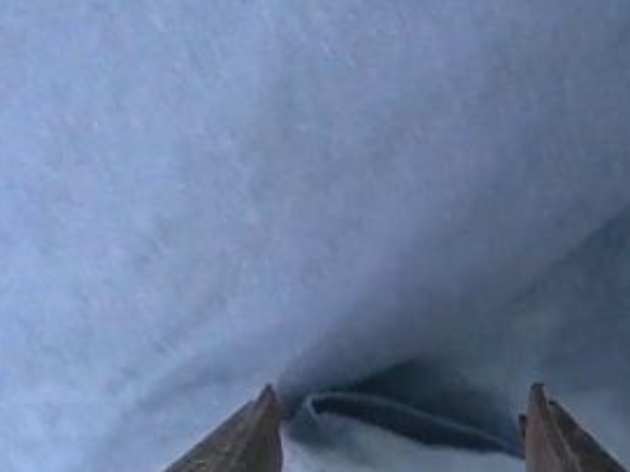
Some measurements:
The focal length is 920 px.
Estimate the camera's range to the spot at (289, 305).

Roughly 6.5in.

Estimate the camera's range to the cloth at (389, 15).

Roughly 5.5in.

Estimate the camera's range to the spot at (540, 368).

Roughly 6.0in.

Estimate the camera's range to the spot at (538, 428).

Roughly 5.1in.

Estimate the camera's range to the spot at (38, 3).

Roughly 6.3in.

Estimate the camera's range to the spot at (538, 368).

Roughly 6.0in.

